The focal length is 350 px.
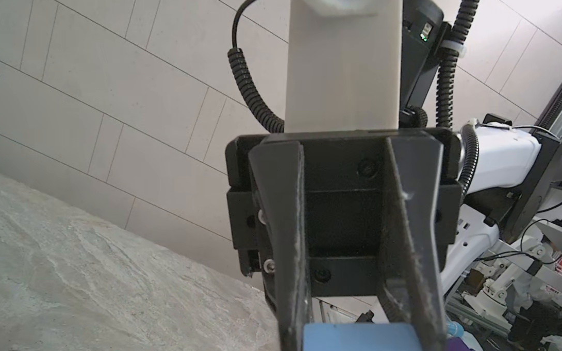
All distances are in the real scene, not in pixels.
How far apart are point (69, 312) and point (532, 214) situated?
584 mm

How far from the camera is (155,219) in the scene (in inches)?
28.76

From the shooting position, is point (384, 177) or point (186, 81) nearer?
point (384, 177)

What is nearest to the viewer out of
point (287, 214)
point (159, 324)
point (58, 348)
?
point (287, 214)

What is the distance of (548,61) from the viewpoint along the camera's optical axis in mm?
653

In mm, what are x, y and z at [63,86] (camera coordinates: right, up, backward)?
(-388, 141, -698)

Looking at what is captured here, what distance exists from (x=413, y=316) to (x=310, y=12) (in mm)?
116

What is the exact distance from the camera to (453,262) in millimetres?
419

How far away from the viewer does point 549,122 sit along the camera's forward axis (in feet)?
2.16

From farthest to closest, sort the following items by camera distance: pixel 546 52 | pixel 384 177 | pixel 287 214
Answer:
pixel 546 52, pixel 384 177, pixel 287 214

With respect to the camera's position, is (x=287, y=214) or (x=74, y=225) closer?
(x=287, y=214)

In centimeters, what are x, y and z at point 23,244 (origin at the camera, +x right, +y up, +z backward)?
(-36.8, -9.7, -52.3)

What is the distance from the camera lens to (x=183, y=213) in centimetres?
72.8

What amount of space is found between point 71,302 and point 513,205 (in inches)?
22.56

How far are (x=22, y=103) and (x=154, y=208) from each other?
27.9cm

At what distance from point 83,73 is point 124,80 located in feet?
0.23

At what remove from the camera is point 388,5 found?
0.459ft

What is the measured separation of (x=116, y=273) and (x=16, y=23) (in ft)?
1.46

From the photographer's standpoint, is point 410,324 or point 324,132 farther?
point 324,132

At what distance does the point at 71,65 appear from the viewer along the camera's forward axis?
2.274 feet

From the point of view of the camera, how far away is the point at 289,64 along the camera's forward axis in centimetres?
15.5

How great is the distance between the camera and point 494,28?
25.55 inches

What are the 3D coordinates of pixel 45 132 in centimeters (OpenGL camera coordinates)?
(-43.5, 6.6, -71.0)
